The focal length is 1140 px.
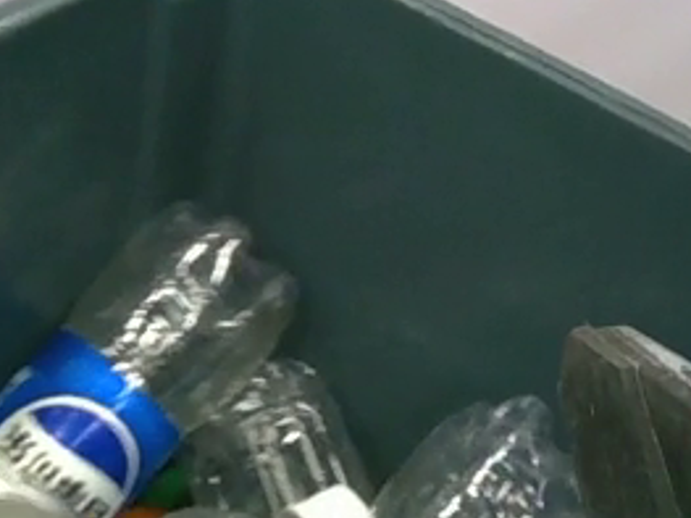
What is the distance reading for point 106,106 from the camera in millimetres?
361

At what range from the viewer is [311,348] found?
0.438 metres

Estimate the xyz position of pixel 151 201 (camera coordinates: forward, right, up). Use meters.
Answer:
(0.410, -0.071, 0.021)

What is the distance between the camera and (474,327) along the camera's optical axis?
1.305ft

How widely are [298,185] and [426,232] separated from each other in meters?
0.052

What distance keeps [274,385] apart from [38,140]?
0.444ft

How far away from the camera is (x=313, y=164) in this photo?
0.400 m

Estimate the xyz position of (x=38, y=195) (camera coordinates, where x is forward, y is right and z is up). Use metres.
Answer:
(0.350, -0.097, 0.020)

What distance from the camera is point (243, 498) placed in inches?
15.98

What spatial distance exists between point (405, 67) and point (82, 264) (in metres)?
0.130

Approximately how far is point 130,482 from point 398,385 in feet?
0.345

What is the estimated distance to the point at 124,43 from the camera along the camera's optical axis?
355 mm

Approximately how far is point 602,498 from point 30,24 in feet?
0.759

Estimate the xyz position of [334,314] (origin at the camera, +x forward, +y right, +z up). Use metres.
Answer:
(0.426, -0.005, -0.020)

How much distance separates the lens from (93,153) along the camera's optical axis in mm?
368

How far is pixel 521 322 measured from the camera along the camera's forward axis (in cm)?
38.7

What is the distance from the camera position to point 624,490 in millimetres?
128
